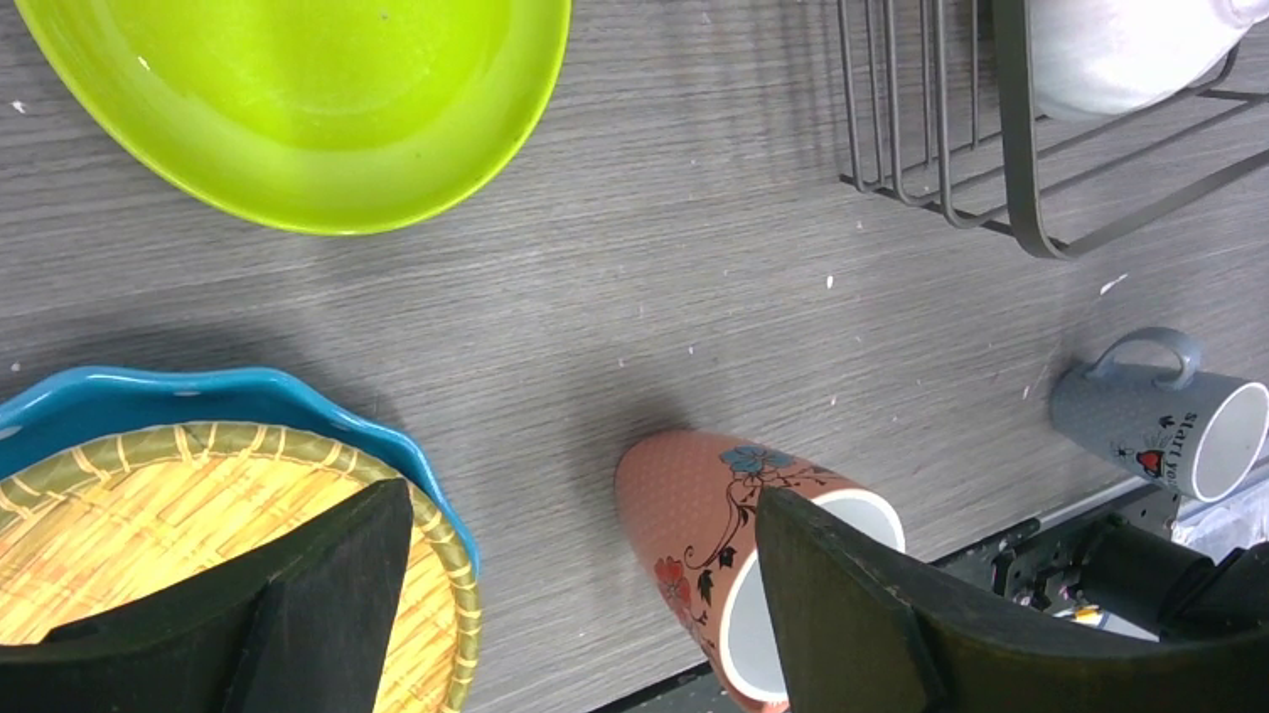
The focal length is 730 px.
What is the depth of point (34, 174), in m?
0.201
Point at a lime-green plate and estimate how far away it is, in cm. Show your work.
Pixel: (327, 113)
Edges: (95, 117), (538, 117)
Size in pixels = 538 − 95 = 443 px
Real size ≈ 12.5 cm
Depth = focal length × real size / size in pixels = 730 × 12.5 / 443 = 20.6 cm
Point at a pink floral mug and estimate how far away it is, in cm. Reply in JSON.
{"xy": [695, 476], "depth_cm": 26.7}
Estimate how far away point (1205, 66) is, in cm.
30.2
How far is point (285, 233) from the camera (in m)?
0.234
